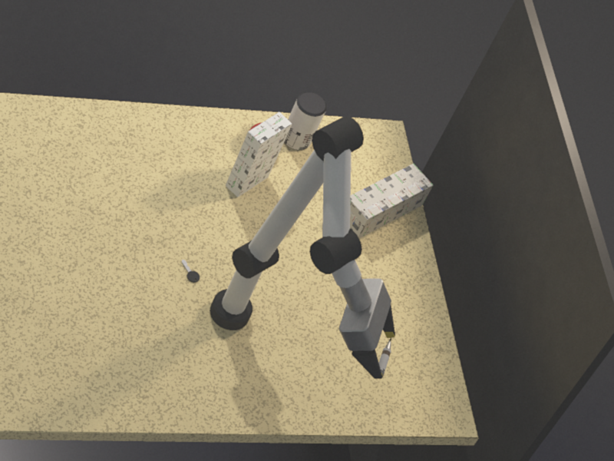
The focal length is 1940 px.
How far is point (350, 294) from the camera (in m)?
3.39
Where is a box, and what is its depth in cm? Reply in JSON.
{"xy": [258, 154], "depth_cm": 393.3}
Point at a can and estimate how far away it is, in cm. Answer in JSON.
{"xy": [305, 120], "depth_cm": 408.4}
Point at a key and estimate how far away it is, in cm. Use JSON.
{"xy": [191, 273], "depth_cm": 387.6}
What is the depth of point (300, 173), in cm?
345.8
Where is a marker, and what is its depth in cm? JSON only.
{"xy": [384, 356], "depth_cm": 351.9}
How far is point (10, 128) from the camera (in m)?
3.97
